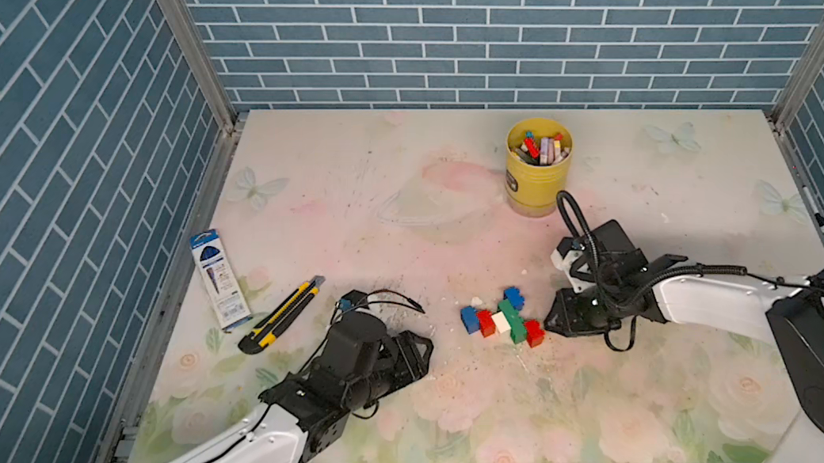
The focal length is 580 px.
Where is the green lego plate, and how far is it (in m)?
(515, 320), 0.909 m
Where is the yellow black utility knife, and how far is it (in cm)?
(264, 334), 90.5 cm
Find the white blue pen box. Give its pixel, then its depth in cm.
(224, 290), 95.9 cm
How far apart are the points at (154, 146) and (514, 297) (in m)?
0.668
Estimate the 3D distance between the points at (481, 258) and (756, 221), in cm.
52.4
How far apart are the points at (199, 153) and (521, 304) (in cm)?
71.4
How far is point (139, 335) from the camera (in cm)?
96.7
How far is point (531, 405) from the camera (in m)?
0.861
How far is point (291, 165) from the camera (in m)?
1.154
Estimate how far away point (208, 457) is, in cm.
51.5
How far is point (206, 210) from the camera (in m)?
1.115
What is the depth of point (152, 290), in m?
1.006
